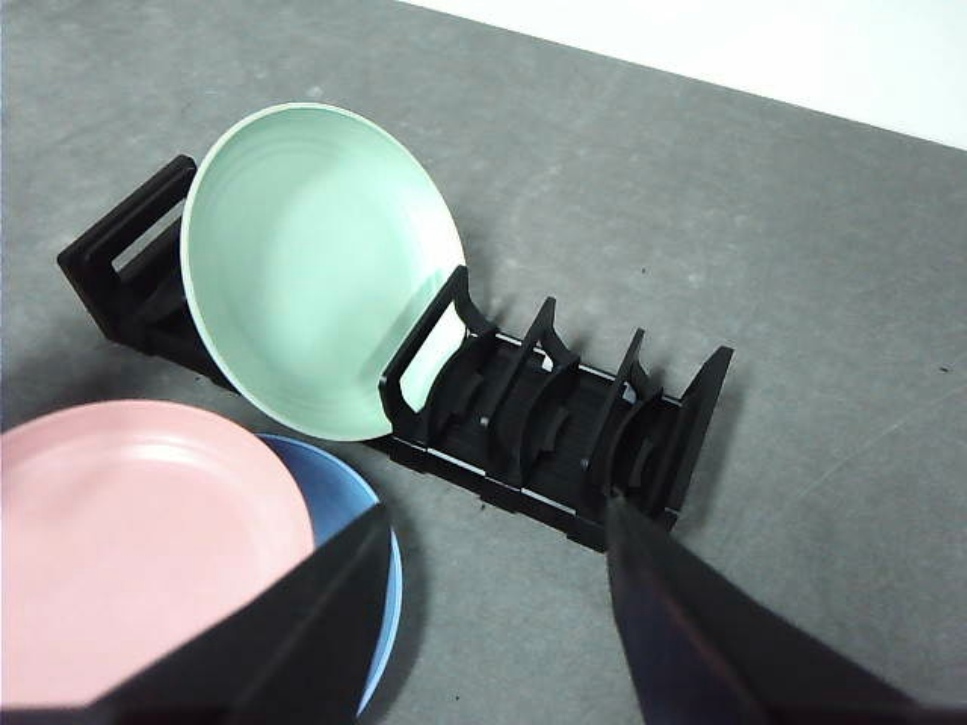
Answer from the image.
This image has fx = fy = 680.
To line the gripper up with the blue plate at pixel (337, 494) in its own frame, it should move 0.093 meters left and 0.147 meters down.
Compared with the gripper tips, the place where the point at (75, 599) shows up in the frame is lower.
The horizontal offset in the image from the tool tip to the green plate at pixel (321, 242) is 0.109 meters left.
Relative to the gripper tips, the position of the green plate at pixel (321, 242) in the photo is higher.
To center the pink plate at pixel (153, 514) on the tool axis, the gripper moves 0.169 meters left and 0.120 meters down.
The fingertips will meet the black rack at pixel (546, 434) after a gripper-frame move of 0.032 meters right, 0.128 meters down and 0.281 meters forward.
